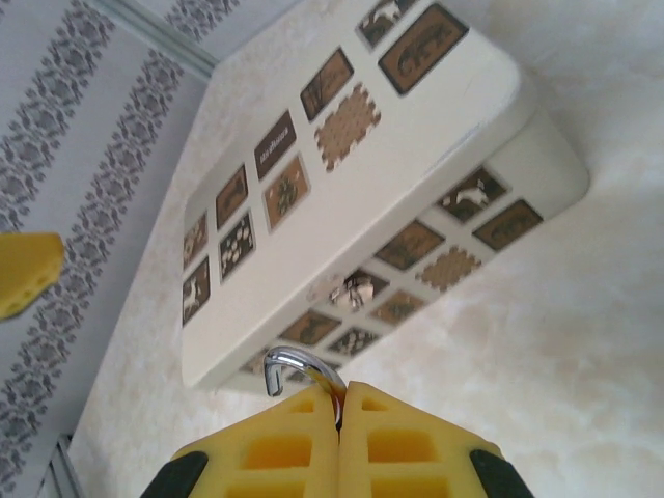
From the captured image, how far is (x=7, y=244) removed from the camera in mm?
246

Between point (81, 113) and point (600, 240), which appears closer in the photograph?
point (600, 240)

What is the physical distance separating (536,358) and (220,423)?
271 mm

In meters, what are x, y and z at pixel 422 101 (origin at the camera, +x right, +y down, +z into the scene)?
(0.039, -0.065, 0.174)

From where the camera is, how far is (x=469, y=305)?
0.22 metres

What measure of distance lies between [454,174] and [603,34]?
14.3 centimetres

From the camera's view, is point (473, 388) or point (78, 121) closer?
point (473, 388)

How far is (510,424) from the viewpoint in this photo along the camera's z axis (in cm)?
18.5

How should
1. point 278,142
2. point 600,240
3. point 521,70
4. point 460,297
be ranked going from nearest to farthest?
point 521,70
point 600,240
point 460,297
point 278,142

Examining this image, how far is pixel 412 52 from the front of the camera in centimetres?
19.1

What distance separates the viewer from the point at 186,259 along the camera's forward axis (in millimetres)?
312

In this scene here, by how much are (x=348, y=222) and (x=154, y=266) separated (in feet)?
1.73

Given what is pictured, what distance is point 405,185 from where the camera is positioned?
0.541 feet

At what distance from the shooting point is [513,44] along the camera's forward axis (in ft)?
0.86

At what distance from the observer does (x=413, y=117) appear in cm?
17.5

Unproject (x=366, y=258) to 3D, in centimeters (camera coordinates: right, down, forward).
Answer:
(1.6, 0.3, 18.9)

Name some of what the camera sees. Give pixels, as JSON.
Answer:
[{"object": "padlock", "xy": [301, 356]}]

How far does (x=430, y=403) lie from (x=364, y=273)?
0.08 m
